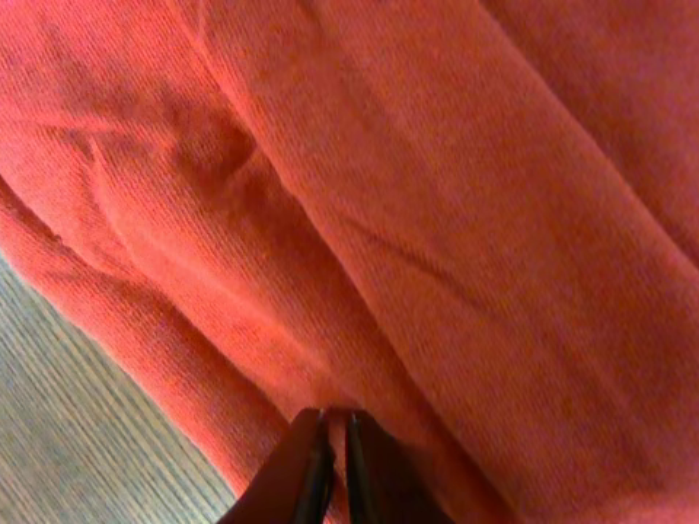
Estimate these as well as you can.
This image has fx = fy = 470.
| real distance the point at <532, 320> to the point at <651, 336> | 20 millimeters |
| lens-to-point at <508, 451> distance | 88 millimeters |
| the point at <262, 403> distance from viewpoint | 96 millimeters |
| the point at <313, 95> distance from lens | 86 millimeters |
